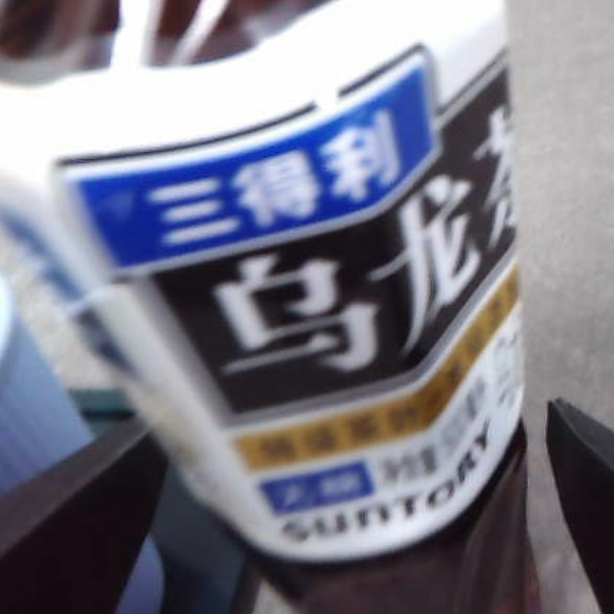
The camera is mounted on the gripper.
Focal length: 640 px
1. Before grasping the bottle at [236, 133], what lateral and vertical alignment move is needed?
Jog 1.1 centimeters to the left and 6.4 centimeters up.
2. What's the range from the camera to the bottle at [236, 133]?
Close to 5.2 centimeters.
